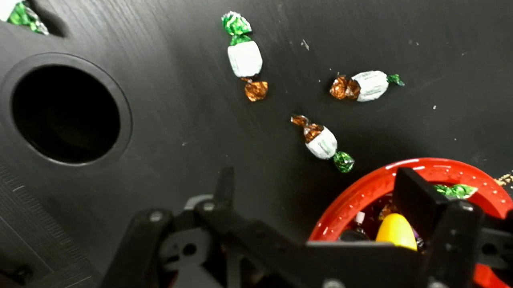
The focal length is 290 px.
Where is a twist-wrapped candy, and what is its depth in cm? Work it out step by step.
Location: (321, 143)
Opposite edges: (312, 152), (332, 132)
Size in pixels = sqrt((332 - 312)**2 + (152 - 132)**2) = 28 px
True size ~ 2.2 cm
Distance from the camera = focal length * true size / size in pixels = 290 * 2.2 / 28 = 22.8 cm
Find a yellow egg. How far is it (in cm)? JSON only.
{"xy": [396, 231], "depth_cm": 20.3}
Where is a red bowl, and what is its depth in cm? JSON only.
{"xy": [439, 170], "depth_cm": 20.2}
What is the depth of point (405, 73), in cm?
22.7
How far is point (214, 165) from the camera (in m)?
0.239
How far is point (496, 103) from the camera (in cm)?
24.3
